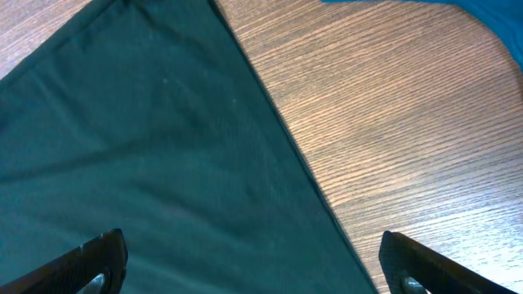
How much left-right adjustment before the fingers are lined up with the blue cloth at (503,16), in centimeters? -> 16.6cm to the right.
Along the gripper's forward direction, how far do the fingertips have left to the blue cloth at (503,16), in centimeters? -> Around 13.0cm.
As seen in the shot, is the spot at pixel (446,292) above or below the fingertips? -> Below.
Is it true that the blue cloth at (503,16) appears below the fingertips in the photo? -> No.
